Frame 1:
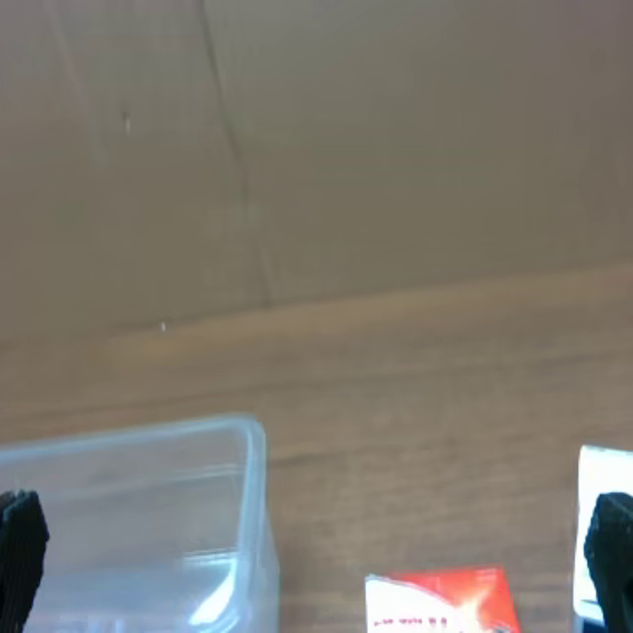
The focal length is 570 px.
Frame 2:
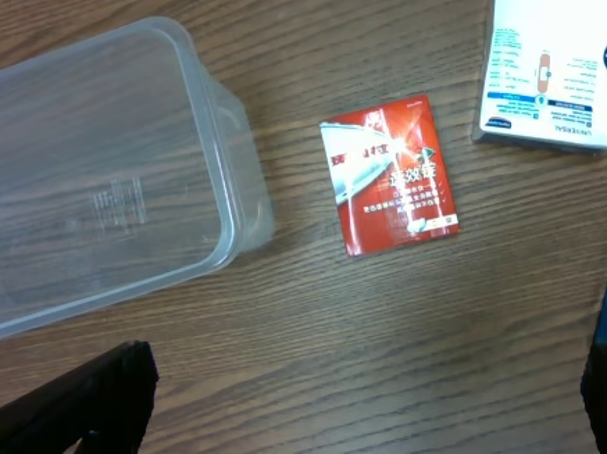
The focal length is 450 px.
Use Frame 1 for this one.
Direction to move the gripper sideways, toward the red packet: right.
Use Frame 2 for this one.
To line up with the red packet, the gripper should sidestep right.
